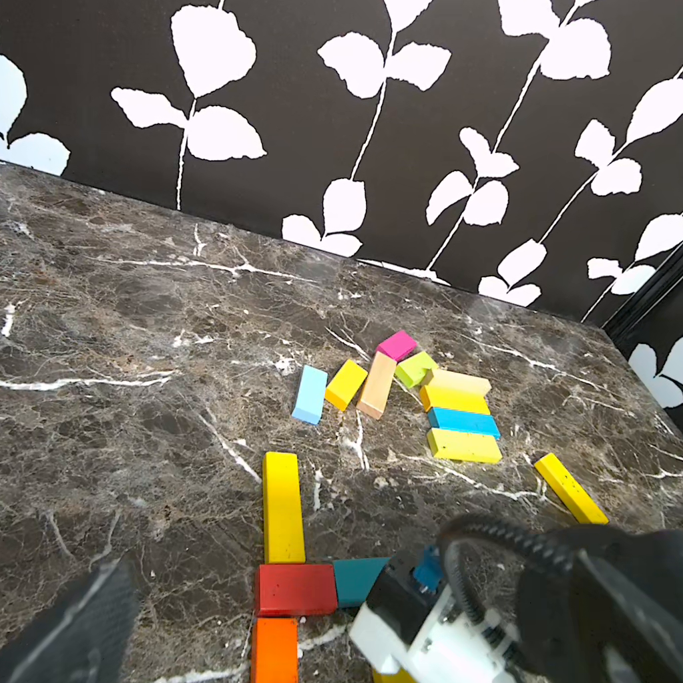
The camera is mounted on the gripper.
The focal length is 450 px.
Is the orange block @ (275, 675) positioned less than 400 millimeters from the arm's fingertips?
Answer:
Yes.
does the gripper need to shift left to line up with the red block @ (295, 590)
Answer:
Yes.
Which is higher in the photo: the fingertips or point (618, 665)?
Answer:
The fingertips.
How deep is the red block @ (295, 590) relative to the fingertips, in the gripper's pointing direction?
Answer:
15.2 centimeters.
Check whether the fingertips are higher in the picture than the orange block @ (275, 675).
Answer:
Yes.
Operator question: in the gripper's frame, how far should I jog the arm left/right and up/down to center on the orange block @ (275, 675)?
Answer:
Left 4.4 centimeters, down 23.5 centimeters.
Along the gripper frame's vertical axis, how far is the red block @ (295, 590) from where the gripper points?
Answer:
Down 22.7 centimeters.
